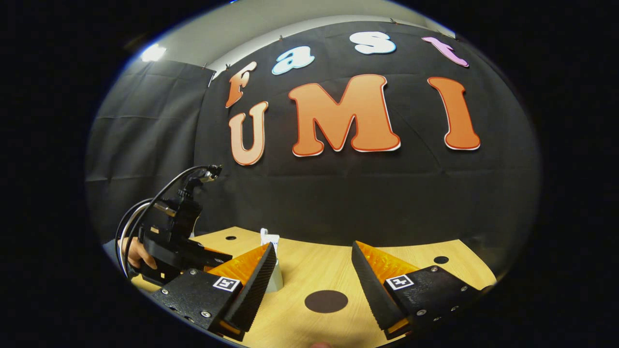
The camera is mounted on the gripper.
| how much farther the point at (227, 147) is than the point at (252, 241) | 13.8 centimeters |
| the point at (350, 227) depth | 49.9 centimeters |
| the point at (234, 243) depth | 56.8 centimeters |
